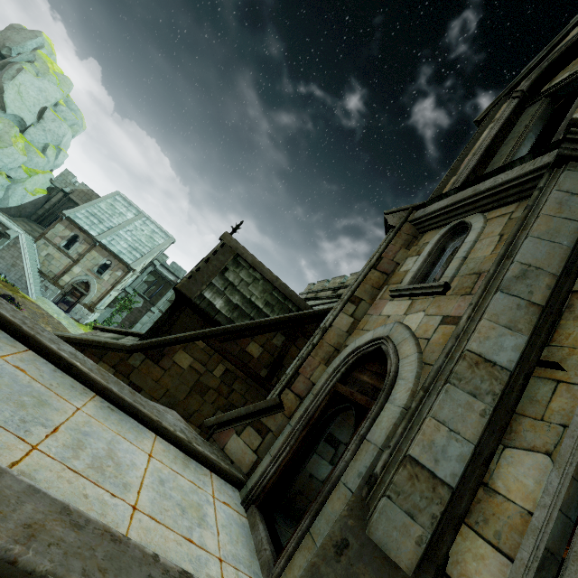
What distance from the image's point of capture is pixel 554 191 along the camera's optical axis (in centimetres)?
415

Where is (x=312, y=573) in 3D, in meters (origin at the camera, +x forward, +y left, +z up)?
(2.54, -0.20, -2.50)

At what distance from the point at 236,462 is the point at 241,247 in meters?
8.43

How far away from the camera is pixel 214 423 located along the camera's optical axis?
255 inches

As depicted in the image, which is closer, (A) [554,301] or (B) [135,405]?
(A) [554,301]

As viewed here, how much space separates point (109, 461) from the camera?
3.81 metres

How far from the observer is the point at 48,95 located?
31.4 m

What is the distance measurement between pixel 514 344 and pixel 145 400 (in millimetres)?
6204

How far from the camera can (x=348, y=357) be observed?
235 inches

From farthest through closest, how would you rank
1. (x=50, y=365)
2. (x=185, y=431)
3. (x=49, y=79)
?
(x=49, y=79) > (x=185, y=431) > (x=50, y=365)

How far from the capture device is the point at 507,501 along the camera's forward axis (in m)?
2.84

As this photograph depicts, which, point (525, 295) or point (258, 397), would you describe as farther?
point (258, 397)

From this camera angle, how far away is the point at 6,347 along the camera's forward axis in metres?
4.47

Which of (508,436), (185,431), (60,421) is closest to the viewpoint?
(508,436)

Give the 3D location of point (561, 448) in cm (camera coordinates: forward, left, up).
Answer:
(275, -259, -151)

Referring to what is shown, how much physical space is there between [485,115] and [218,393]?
1291 centimetres

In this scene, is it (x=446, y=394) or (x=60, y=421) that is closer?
(x=446, y=394)

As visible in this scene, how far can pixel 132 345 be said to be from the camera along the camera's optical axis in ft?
29.7

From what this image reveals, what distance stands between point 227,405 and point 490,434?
8587 mm

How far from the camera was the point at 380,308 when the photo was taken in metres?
6.50

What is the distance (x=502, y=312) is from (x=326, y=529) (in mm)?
3455

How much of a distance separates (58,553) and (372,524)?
8.73 ft

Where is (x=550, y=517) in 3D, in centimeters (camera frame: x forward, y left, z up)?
(251, -227, -198)
